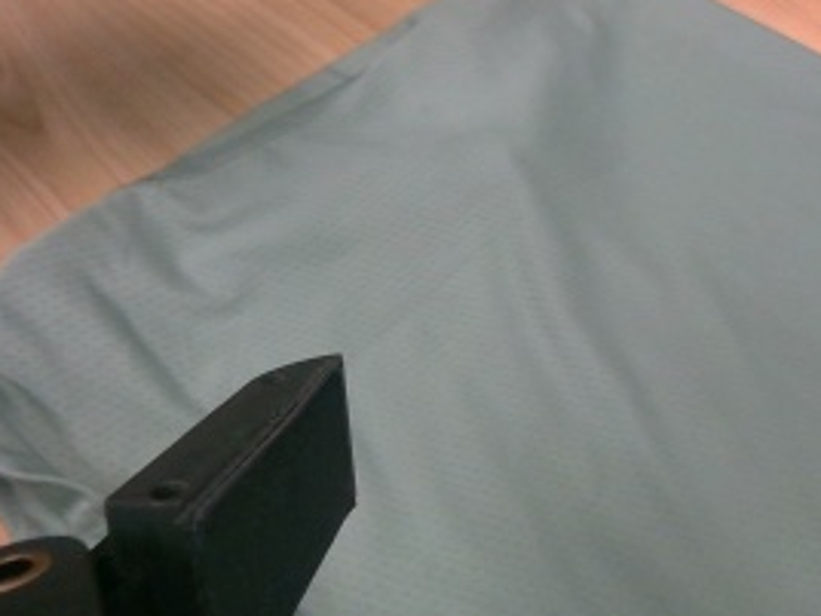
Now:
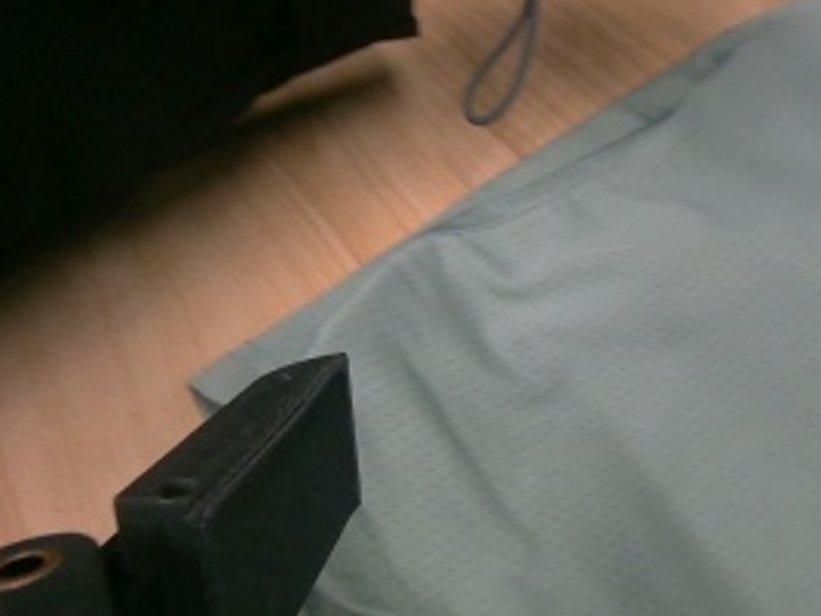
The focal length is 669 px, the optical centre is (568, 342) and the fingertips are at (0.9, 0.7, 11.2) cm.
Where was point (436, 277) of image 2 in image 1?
[132, 218]
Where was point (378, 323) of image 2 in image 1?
[62, 254]
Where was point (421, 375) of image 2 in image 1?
[107, 294]
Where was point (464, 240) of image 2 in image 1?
[163, 188]
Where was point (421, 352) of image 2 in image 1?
[109, 276]
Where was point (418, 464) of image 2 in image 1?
[99, 365]
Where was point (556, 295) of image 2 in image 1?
[243, 224]
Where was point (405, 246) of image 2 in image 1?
[107, 197]
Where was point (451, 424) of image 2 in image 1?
[137, 333]
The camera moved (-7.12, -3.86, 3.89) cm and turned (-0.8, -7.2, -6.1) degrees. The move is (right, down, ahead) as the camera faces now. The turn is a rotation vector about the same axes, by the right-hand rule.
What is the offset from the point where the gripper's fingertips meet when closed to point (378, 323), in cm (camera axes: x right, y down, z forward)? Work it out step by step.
Match in image 1: (62, 254)
Lens distortion: small
Without the rotation = (62, 254) rotated by (0.8, 7.2, 6.1) degrees = (194, 207)
Parallax in x = 194 - 378 = -184 px
Pixels from centre = 194 - 568 = -374 px
Depth = (focal length * move right - pixels from centre * move ahead) / parallax = (669 * (-7.12) - (-374) * 3.89) / (-184) = (-4763.28 - (-1454.86)) / (-184) = -3308.42 / (-184) = 18.0 cm
Right of the camera = (x - centre x) * depth / focal length = (378 - 568) * 18.0 / 669 = -5.1 cm
Down from the camera = (y - centre y) * depth / focal length = (323 - 342) * 18.0 / 669 = -0.5 cm
Offset = (right, down, depth) - fingertips = (-5.1, -0.5, 18.0) - (0.9, 0.7, 11.2) = (-6.0, -1.2, 6.8) cm
If I closed now, would that point be between the fingertips? no
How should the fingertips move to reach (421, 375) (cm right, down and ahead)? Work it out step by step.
Match in image 1: (107, 294)
Lens distortion: small
Without the rotation = (107, 294) rotated by (0.8, 7.2, 6.1) degrees = (228, 247)
Parallax in x = 228 - 421 = -193 px
Pixels from centre = 228 - 568 = -340 px
Depth = (focal length * move right - pixels from centre * move ahead) / parallax = (669 * (-7.12) - (-340) * 3.89) / (-193) = (-4763.28 - (-1322.6)) / (-193) = -3440.68 / (-193) = 17.8 cm
Right of the camera = (x - centre x) * depth / focal length = (421 - 568) * 17.8 / 669 = -3.9 cm
Down from the camera = (y - centre y) * depth / focal length = (375 - 342) * 17.8 / 669 = 0.9 cm
Offset = (right, down, depth) - fingertips = (-3.9, 0.9, 17.8) - (0.9, 0.7, 11.2) = (-4.8, 0.2, 6.6) cm
If I closed now, would that point be between the fingertips? no
